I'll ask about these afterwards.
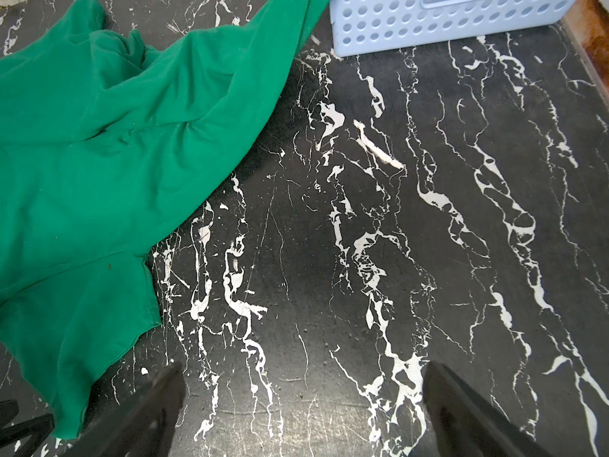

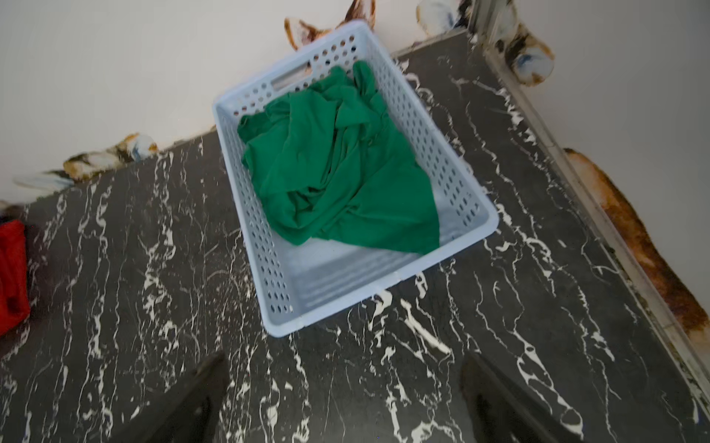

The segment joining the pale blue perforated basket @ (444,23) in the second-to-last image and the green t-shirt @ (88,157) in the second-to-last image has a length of 17 in.
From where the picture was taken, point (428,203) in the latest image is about 13 in away.
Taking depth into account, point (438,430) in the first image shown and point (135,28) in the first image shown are 21 in apart.
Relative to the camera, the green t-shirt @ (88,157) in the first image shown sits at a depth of 12 in.
